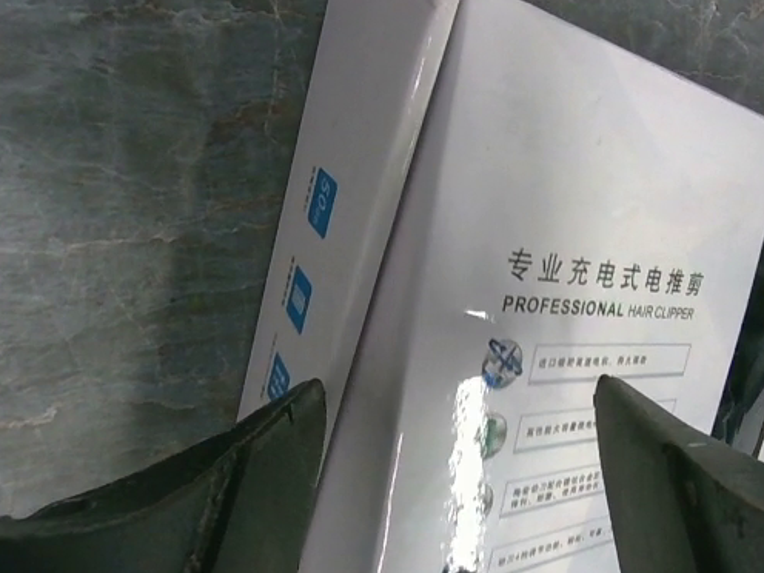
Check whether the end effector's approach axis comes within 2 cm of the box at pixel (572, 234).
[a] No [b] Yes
a
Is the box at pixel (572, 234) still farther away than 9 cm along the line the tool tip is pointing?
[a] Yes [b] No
b
